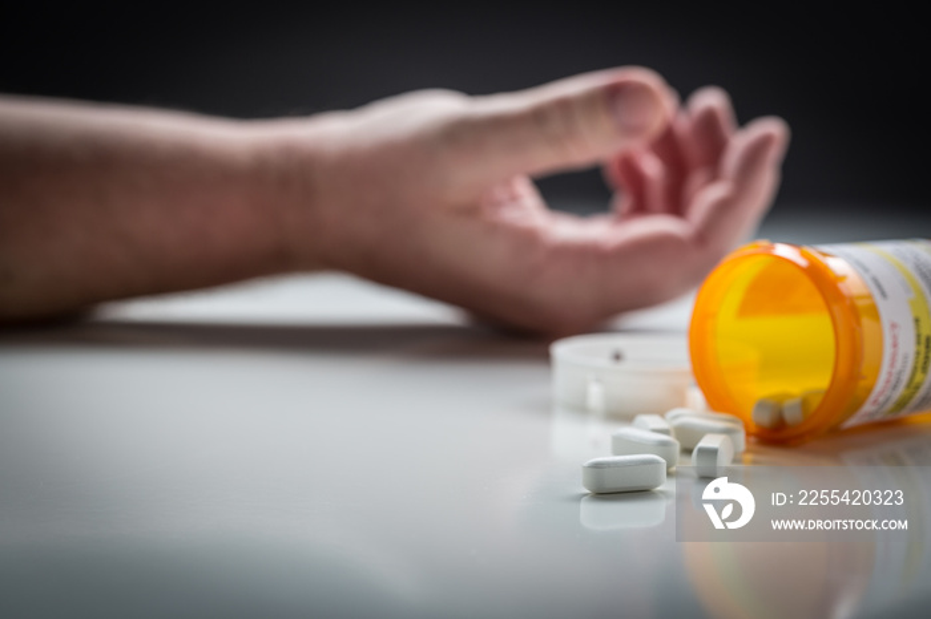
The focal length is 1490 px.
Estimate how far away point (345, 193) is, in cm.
44.8
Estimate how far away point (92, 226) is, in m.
0.45
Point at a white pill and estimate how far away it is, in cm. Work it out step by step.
Position in the image: (624, 473)
Edges: (583, 477), (665, 470)
Apparent size = sqrt((665 - 583)**2 + (477 - 470)**2) = 82 px
Real size ~ 1.6 cm
Depth = focal length * real size / apparent size = 1490 * 1.6 / 82 = 29.1 cm
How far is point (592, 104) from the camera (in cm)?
40.8
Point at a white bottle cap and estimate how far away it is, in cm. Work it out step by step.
Position in the image: (621, 372)
Edges: (553, 372), (690, 372)
Apparent size = 690 - 553 = 137 px
Real size ~ 3.2 cm
Depth = focal length * real size / apparent size = 1490 * 3.2 / 137 = 34.8 cm
